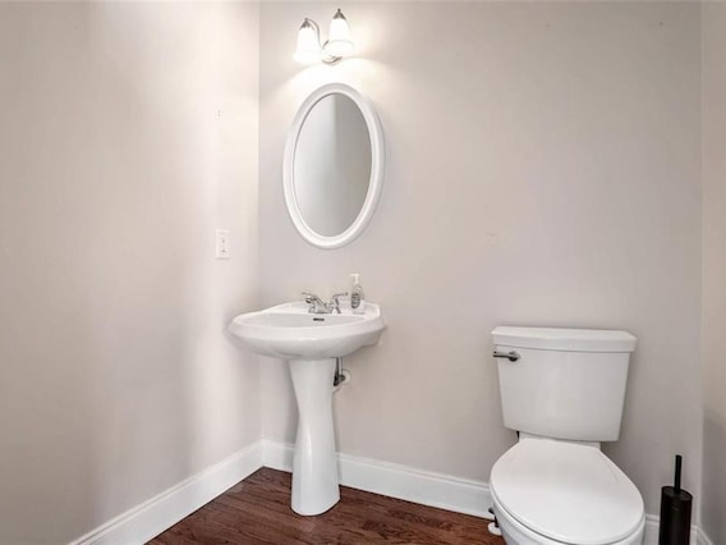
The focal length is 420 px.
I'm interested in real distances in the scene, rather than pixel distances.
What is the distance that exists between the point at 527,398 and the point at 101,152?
5.22 ft

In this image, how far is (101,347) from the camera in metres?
1.34

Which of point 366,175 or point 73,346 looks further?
point 366,175

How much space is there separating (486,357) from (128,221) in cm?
138

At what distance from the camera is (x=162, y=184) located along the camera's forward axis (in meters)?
1.56

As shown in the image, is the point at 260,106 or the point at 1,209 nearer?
the point at 1,209

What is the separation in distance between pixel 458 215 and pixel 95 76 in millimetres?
1321

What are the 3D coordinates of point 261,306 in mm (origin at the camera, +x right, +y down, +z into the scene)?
(-496, 166, 2055)

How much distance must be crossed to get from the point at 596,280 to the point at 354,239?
947 millimetres

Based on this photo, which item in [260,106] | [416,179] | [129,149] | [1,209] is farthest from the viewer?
[260,106]

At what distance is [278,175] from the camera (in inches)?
79.4

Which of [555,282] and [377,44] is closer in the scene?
[555,282]

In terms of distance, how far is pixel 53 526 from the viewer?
4.00 feet

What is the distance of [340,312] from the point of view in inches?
69.8

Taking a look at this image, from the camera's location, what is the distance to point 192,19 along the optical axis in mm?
1669

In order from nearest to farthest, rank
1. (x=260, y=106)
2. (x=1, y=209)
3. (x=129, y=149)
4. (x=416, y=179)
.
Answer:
(x=1, y=209), (x=129, y=149), (x=416, y=179), (x=260, y=106)

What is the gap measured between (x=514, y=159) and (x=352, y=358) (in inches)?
41.4

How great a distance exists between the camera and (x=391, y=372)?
179 cm

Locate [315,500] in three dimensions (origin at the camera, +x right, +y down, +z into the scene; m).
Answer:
(-0.19, 0.89, 1.64)

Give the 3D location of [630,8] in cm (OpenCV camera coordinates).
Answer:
(91, -90, 143)

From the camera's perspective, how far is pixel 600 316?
4.83 ft

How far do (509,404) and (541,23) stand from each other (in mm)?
1376

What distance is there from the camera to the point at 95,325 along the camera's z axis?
132 centimetres
